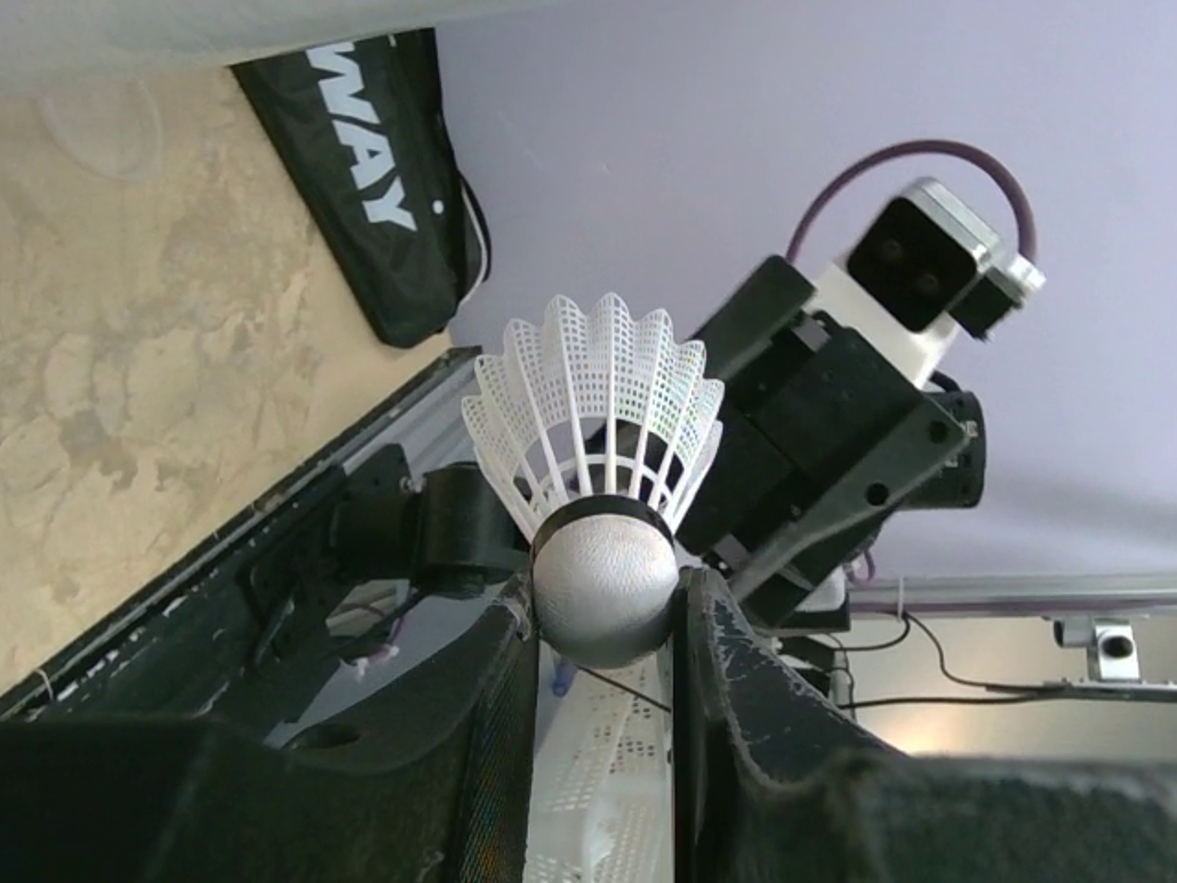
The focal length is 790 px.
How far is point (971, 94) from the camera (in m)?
0.656
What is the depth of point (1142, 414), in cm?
75.6
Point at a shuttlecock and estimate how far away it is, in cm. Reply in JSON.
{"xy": [591, 414], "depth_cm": 15.8}
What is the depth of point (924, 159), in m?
0.680
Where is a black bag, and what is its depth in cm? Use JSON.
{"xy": [346, 96], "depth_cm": 55.0}
